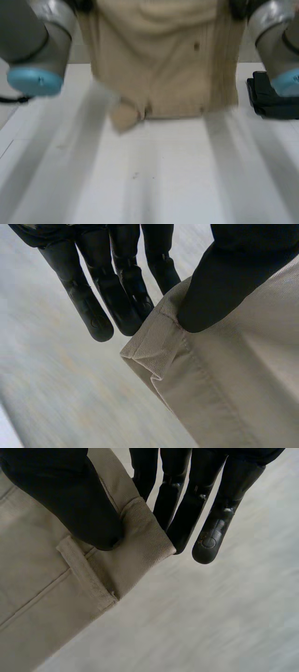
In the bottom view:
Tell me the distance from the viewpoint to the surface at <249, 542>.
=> 22.9 inches
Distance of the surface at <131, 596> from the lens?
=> 21.8 inches
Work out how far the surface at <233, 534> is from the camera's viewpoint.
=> 23.1 inches
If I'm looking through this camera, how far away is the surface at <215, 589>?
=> 21.9 inches
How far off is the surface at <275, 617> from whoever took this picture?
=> 21.3 inches
